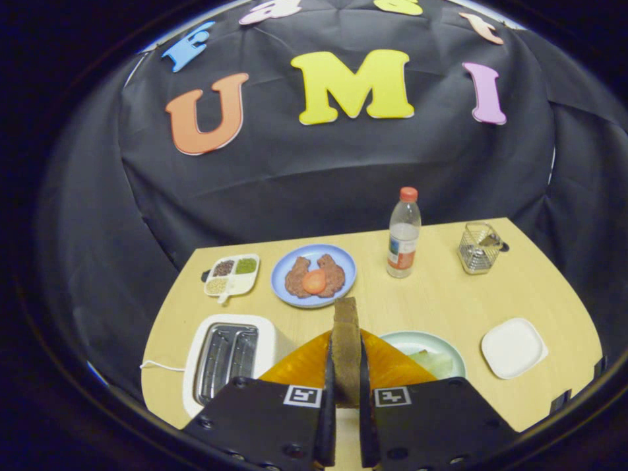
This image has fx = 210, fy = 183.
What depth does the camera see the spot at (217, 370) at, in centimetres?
Looks like 19.1 cm.
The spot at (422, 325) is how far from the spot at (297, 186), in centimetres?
Roughly 58.6 cm.
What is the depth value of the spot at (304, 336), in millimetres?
I'd estimate 372 mm.
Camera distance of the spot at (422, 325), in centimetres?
Looks like 33.6 cm.
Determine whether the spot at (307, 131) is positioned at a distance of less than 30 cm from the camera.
no
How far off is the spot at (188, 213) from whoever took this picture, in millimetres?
731 mm, roughly.
